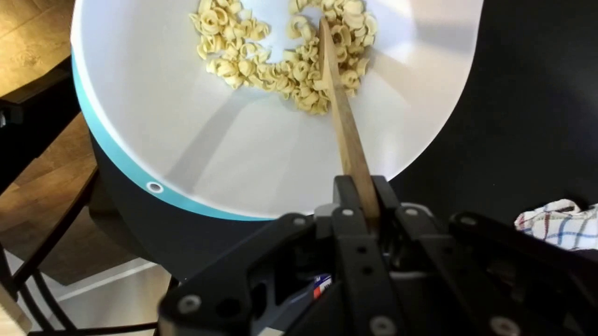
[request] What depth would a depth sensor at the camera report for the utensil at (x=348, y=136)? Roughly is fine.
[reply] around 194 millimeters
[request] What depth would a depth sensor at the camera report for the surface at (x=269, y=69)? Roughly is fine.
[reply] around 374 millimeters
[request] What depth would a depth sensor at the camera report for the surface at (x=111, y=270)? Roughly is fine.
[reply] around 1941 millimeters
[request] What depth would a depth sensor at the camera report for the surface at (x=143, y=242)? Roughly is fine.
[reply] around 604 millimeters
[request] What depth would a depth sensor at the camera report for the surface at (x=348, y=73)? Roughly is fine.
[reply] around 351 millimeters
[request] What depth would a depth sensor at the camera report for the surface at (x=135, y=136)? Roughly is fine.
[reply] around 295 millimeters
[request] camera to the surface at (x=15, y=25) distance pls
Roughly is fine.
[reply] around 1097 millimeters
